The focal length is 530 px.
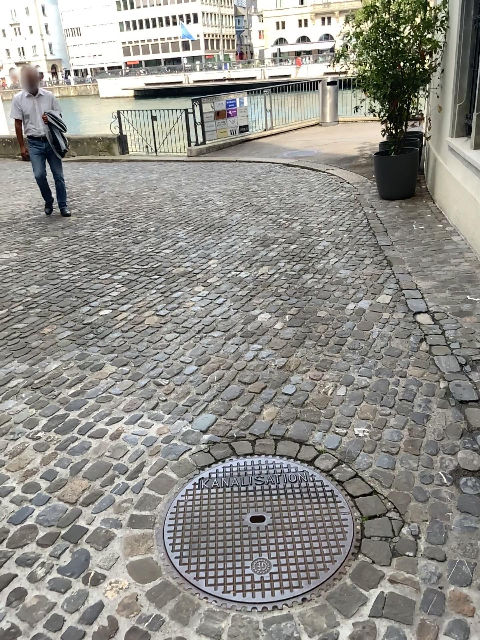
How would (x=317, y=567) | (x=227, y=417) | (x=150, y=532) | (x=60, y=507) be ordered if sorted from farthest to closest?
1. (x=227, y=417)
2. (x=60, y=507)
3. (x=150, y=532)
4. (x=317, y=567)

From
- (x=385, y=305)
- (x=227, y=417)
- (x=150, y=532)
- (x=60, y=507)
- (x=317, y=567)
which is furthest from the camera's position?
(x=385, y=305)

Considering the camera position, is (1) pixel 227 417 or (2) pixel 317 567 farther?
(1) pixel 227 417

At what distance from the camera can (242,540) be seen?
187cm

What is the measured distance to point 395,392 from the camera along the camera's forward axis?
2674 mm

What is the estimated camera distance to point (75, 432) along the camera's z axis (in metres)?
2.50

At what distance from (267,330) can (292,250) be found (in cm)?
169

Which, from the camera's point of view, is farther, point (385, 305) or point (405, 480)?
point (385, 305)

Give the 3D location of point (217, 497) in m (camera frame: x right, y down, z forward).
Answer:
(-0.08, 0.72, 2.07)

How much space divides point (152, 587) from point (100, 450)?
2.61ft

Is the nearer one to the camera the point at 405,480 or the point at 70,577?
the point at 70,577

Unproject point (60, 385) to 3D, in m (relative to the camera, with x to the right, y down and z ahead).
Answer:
(-0.99, 0.40, 2.93)

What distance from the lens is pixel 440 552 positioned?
5.76ft

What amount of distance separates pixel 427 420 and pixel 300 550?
0.97m

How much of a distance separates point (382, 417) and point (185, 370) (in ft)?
3.65

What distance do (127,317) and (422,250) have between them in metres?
2.68

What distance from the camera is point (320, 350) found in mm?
3135

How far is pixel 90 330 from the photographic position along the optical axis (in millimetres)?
3572

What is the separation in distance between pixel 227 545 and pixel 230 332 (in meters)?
1.71

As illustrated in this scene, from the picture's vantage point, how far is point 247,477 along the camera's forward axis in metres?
2.16

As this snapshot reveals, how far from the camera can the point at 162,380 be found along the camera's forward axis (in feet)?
9.53

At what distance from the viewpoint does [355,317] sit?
353cm

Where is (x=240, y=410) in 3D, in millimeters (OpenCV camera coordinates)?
(5, 477, 2609)
